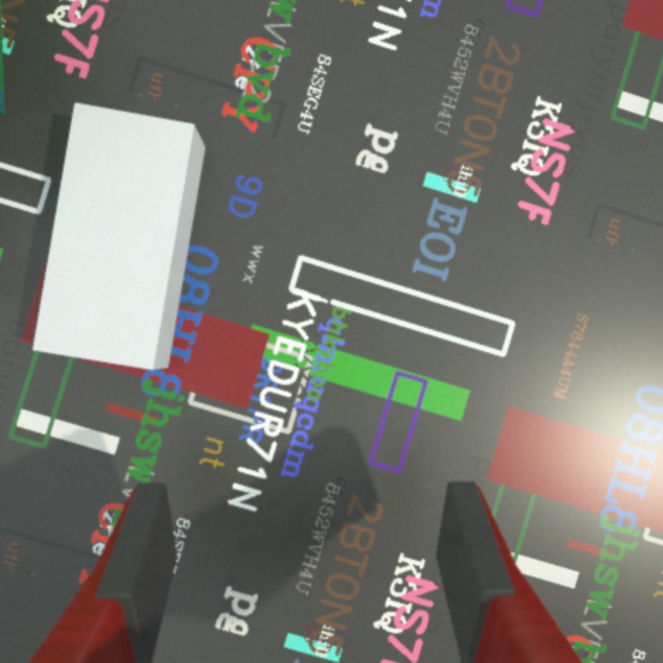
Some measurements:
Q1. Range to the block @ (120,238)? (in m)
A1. Somewhere near 0.158 m.

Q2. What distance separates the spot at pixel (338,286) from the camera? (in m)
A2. Somewhere near 0.179 m.

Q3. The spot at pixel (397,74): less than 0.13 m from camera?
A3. no

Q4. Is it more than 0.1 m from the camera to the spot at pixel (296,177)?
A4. yes

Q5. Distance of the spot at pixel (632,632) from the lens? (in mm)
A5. Roughly 181 mm from the viewpoint.

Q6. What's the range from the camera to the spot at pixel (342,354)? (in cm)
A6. Estimated at 17.8 cm.

